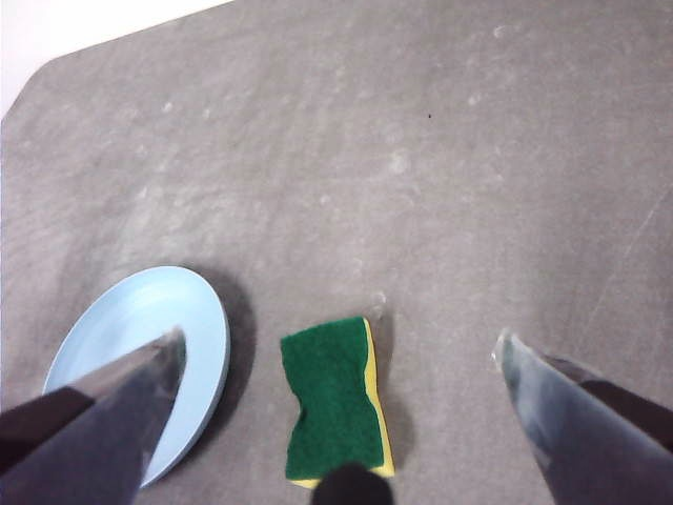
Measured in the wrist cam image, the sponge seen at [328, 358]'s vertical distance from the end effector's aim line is 113 mm down.
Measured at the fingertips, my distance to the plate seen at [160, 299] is 369 mm.
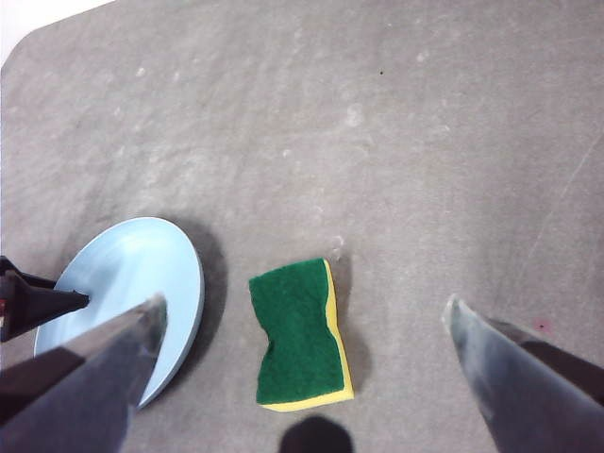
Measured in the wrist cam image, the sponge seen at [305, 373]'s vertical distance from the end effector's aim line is 129 mm down.
